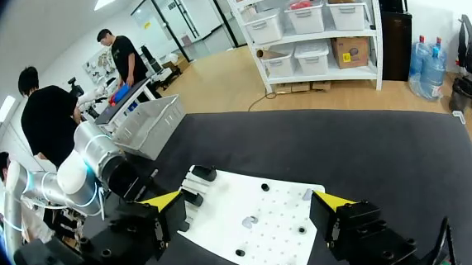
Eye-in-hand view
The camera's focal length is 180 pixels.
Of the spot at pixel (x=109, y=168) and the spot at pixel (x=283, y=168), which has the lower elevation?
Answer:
The spot at pixel (x=283, y=168) is lower.
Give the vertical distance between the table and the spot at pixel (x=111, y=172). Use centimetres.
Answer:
Its height is 16.6 cm.
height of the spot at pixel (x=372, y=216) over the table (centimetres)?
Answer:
Its height is 18.9 cm.
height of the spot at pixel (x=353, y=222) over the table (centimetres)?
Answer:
It's 19.4 cm up.
